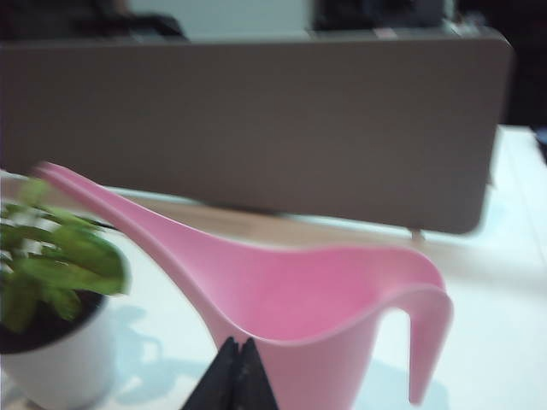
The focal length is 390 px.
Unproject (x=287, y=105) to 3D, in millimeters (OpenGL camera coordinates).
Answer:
(16, 171, -678)

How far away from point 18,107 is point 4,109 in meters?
0.055

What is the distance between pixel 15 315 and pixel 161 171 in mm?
523

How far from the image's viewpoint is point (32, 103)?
89.6cm

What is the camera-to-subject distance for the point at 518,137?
1.152 metres

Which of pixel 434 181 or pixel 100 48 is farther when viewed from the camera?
pixel 100 48

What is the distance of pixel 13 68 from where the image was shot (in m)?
0.860

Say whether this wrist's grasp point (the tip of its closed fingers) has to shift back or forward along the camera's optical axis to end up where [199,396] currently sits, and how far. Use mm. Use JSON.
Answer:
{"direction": "back", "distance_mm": 18}

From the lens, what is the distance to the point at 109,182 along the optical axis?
3.087 feet

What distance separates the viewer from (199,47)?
682 mm

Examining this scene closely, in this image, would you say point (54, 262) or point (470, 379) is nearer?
point (54, 262)

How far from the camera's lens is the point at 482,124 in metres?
0.589

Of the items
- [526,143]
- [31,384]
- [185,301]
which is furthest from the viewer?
[526,143]

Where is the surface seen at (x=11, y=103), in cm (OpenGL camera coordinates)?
(-63.1, 23.7, -92.1)

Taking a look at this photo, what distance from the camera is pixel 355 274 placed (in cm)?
36.4

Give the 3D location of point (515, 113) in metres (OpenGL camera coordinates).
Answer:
(1.612, 0.616, -2.652)

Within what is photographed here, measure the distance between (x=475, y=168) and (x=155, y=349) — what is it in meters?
0.554

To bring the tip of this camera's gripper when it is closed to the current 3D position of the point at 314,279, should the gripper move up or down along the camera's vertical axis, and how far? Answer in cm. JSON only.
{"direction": "down", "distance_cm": 3.6}

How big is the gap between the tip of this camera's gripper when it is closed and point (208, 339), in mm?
481

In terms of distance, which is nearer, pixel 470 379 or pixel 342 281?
pixel 342 281

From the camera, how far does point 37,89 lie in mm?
866

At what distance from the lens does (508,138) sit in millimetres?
1150

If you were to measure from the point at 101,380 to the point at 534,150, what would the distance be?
1.143 metres

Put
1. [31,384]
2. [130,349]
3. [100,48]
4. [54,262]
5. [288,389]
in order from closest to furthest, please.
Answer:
[288,389] → [54,262] → [31,384] → [130,349] → [100,48]

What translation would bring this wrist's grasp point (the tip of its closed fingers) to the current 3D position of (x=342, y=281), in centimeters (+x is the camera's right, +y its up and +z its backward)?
(6.9, -3.6, -27.2)

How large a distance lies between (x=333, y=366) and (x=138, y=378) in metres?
0.304

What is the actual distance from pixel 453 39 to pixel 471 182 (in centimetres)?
22.5
